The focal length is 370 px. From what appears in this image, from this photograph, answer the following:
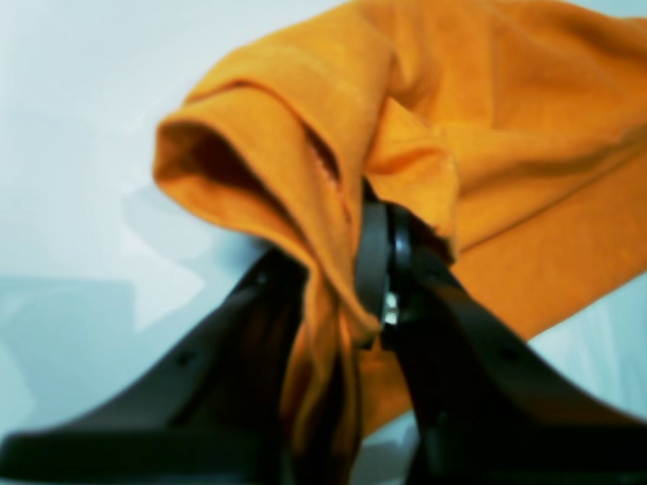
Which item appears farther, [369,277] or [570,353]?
[570,353]

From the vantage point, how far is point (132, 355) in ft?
0.36

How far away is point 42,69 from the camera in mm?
102

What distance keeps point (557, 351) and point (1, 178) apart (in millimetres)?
234

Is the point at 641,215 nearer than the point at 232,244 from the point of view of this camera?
No

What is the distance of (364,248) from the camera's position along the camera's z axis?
9.9 centimetres

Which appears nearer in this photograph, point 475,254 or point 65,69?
point 65,69

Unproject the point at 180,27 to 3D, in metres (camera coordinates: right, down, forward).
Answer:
(-0.045, -0.068, 0.120)

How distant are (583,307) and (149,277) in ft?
0.70

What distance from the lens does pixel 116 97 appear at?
0.364ft

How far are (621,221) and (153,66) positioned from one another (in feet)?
0.85

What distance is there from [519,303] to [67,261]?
0.18m

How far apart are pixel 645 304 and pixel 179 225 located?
29.4 cm

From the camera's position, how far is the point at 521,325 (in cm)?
17.1

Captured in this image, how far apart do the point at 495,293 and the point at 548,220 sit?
6.1cm

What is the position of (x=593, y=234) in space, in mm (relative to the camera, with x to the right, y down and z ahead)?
(158, -5, 202)

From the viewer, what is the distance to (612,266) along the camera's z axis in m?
0.20

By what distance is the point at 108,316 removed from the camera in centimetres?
10.8

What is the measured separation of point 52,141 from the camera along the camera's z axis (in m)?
0.10

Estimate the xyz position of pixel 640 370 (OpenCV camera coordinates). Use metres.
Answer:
(0.214, 0.086, 0.229)

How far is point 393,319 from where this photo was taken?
99mm
